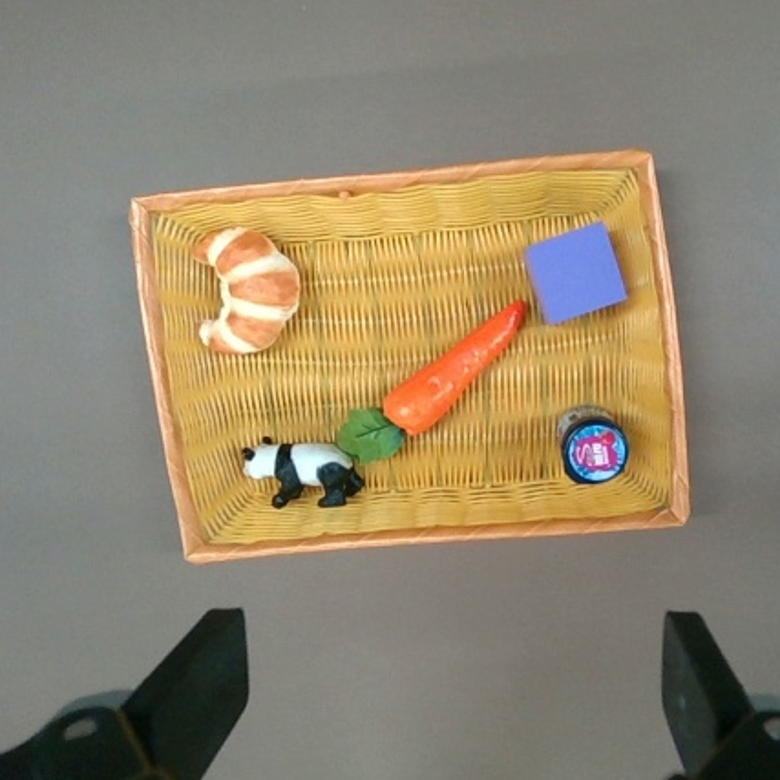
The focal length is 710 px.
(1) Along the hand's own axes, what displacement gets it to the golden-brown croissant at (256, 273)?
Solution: 0.175 m to the left, 0.115 m up and 0.385 m forward.
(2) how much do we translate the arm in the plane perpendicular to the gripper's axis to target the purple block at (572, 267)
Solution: 0.064 m to the right and 0.117 m up, roughly.
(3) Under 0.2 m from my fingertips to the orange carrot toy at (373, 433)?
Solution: no
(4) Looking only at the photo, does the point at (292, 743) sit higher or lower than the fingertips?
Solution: The point at (292, 743) is lower in the photo.
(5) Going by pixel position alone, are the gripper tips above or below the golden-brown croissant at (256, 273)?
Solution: In the photo, the gripper tips are below the golden-brown croissant at (256, 273).
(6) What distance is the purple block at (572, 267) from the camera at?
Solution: Roughly 0.523 m.
